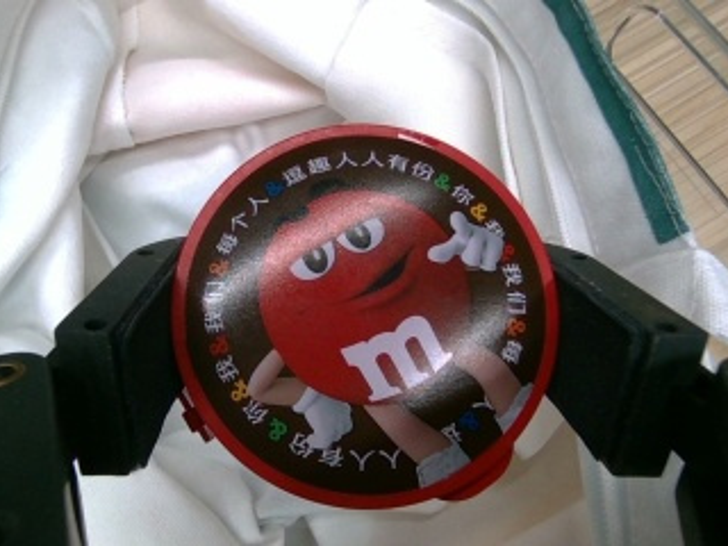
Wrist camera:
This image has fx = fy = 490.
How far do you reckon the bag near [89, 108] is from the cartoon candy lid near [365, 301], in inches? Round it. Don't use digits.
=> Seven inches
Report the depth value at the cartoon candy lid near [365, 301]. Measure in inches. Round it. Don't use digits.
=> Three inches
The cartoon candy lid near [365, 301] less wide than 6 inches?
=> Yes
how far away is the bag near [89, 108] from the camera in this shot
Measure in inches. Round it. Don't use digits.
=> Eight inches
